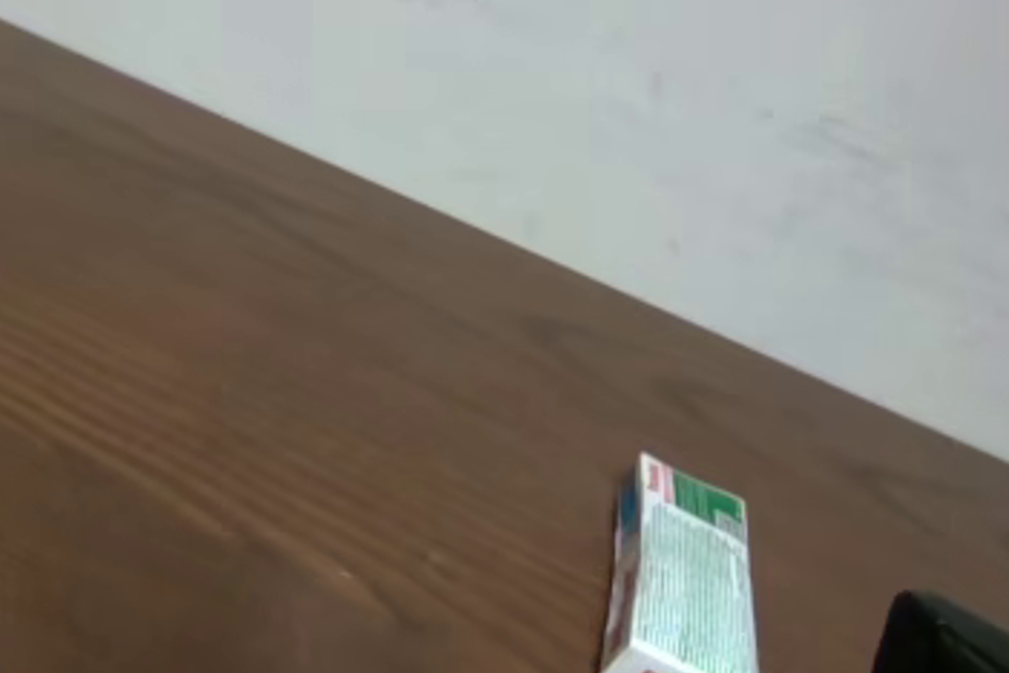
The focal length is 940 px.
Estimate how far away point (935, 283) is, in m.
0.57
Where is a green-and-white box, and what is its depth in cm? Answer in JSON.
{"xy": [682, 619], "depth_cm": 32.7}
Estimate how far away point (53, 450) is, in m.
0.34
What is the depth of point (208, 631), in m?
0.30
